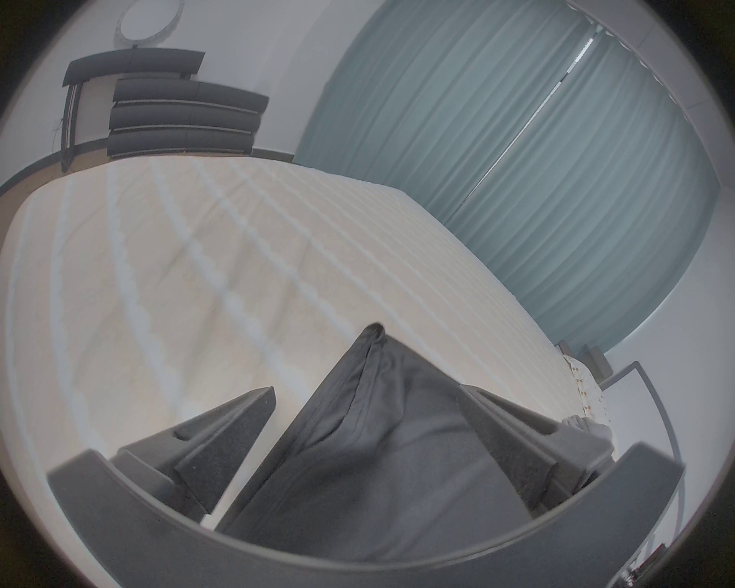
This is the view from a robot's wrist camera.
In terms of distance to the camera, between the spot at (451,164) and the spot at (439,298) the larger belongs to the spot at (451,164).
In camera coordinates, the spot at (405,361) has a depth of 21 centimetres.
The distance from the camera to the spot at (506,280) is 124 centimetres.
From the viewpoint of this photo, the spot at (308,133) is 160 centimetres away.
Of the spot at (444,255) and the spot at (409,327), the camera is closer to the spot at (409,327).
